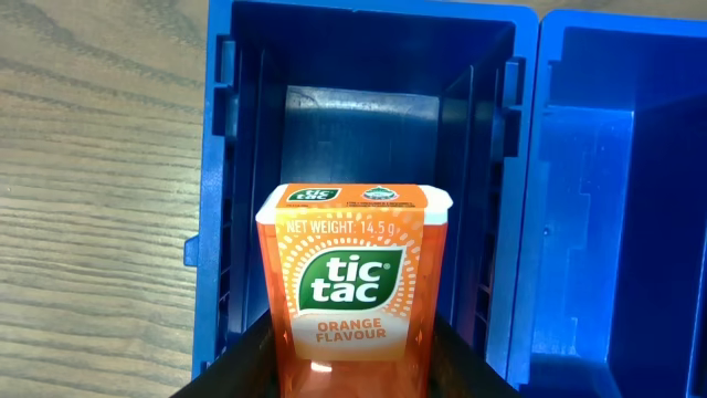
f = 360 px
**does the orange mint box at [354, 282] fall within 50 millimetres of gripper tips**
yep

